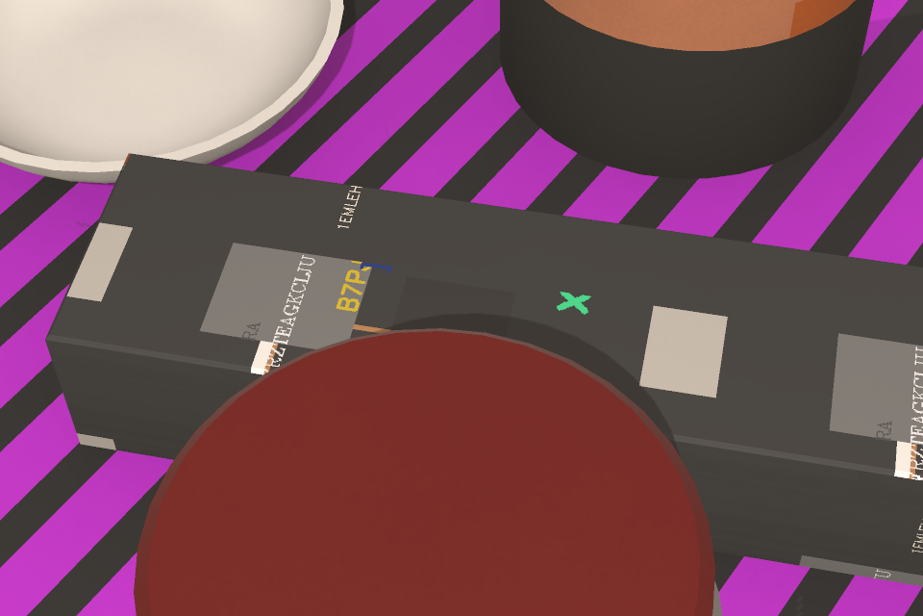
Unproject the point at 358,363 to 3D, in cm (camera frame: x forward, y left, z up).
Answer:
(22.6, 1.3, -0.7)

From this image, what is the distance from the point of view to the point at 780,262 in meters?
0.337

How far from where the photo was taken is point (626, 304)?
0.331 m

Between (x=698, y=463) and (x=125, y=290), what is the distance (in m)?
0.114

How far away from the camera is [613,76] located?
38.1 centimetres

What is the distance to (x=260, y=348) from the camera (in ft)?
1.069

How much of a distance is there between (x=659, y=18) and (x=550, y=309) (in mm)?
74

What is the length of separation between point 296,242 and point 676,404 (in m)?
0.082

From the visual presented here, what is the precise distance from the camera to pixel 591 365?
322 millimetres

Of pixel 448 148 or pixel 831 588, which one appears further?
pixel 448 148

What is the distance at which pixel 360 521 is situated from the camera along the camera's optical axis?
21.1cm

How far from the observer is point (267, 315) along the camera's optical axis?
1.085ft

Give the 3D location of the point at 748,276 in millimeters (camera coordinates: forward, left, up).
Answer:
(335, -55, 6)

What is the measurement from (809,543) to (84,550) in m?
0.141

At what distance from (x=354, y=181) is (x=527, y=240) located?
7.3 cm

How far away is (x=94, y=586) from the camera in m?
0.337

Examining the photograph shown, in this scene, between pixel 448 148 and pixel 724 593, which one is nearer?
pixel 724 593

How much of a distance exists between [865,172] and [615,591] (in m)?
0.220

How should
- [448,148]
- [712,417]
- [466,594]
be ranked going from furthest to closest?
[448,148]
[712,417]
[466,594]

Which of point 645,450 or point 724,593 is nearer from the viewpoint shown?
point 645,450

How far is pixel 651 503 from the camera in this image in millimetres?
212

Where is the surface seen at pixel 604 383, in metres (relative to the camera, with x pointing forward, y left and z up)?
(0.224, -0.018, -0.010)

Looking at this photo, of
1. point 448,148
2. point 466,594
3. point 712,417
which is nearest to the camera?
point 466,594
